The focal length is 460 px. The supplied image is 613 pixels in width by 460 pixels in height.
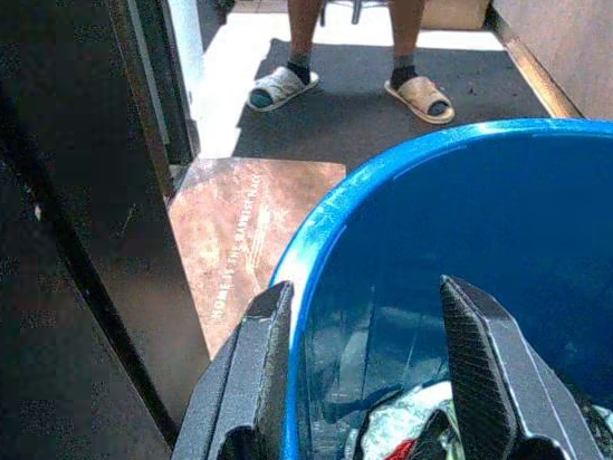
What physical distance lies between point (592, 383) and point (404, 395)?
13.1 centimetres

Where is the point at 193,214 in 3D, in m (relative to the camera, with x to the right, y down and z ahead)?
(-0.234, -0.031, 0.949)

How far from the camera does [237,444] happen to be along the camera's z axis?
0.223 ft

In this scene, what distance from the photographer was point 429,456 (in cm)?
28.7

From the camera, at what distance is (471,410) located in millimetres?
84

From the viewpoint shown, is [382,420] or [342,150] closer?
[382,420]

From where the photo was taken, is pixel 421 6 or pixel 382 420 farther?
pixel 421 6

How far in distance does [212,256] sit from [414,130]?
2.141ft

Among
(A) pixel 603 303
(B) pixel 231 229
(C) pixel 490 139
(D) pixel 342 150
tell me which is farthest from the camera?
(D) pixel 342 150

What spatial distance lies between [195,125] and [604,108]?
0.952 metres

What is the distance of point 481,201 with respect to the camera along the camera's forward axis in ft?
0.726

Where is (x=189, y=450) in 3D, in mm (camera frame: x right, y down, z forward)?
(-17, 32, 66)

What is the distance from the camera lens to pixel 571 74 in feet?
3.919

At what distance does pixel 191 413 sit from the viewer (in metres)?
0.071

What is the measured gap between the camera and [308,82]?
134.9 cm

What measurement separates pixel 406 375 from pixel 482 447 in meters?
0.237

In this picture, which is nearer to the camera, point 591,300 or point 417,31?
point 591,300

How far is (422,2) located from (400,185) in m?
1.176

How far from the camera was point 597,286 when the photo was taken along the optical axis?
27.9cm

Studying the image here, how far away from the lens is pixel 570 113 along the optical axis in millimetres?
1204

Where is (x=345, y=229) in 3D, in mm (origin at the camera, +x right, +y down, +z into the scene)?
(15, 0, 175)

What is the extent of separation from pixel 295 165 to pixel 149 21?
1.373 ft

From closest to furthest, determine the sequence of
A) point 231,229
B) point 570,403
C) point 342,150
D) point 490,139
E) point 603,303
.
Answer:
point 570,403 → point 490,139 → point 603,303 → point 231,229 → point 342,150
